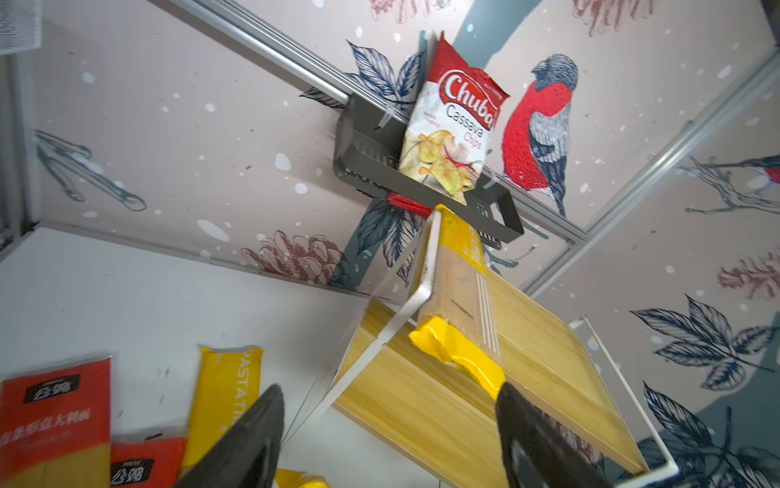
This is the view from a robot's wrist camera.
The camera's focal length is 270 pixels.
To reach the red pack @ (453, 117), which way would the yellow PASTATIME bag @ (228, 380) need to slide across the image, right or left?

right

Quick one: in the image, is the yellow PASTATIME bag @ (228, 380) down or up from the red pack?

down

